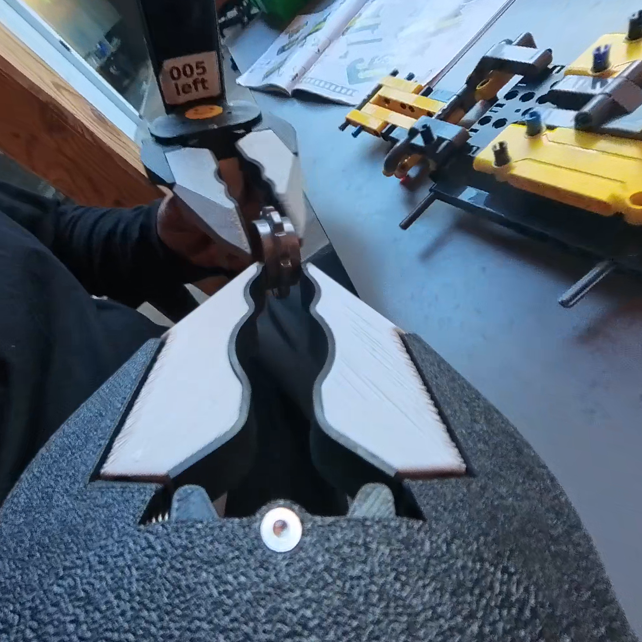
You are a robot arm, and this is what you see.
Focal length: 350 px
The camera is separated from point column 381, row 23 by 31.7 centimeters.
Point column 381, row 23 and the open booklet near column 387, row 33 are 1.7 centimeters apart.
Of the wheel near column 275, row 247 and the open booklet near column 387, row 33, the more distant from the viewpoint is the open booklet.
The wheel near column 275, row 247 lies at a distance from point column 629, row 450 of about 13.1 centimeters.
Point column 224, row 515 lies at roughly 20.1 centimeters from the camera.
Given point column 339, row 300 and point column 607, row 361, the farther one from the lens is point column 607, row 361.
